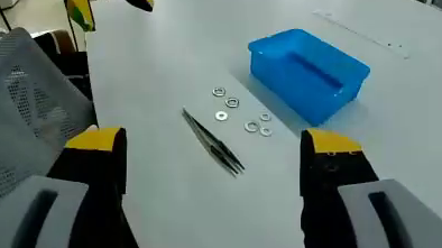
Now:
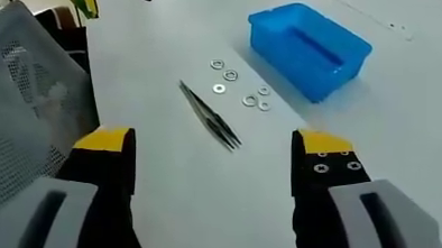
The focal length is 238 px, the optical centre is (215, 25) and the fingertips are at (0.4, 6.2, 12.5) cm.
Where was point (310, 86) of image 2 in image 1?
[310, 111]
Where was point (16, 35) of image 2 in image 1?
[17, 61]
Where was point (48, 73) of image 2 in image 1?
[48, 97]
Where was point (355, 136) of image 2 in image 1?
[362, 140]
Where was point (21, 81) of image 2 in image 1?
[21, 102]
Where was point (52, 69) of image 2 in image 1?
[52, 93]
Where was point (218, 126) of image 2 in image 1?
[222, 152]
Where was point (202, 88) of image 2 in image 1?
[204, 115]
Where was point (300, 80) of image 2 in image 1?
[300, 105]
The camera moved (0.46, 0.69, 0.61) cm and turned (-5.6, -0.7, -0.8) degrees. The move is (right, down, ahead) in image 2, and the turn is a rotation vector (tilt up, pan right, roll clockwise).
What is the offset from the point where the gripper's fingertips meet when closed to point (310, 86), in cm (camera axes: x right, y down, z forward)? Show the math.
Match in image 1: (310, 111)
Lens distortion: too large to triangulate
Depth ≈ 27.4 cm
Right of the camera ≈ 11.9 cm
Down from the camera ≈ 7.8 cm
From the fingertips = (right, down, depth) - fingertips = (11.9, 7.8, 27.4) - (0.4, 6.2, 12.5) = (11.5, 1.6, 14.9) cm
Between the fingers? no
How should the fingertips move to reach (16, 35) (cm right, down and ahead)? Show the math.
Match in image 1: (17, 61)
Lens distortion: too large to triangulate
Depth ≈ 20.6 cm
Right of the camera ≈ -23.4 cm
Down from the camera ≈ 1.2 cm
From the fingertips = (right, down, depth) - fingertips = (-23.4, 1.2, 20.6) - (0.4, 6.2, 12.5) = (-23.8, -5.0, 8.1) cm
Between the fingers? no
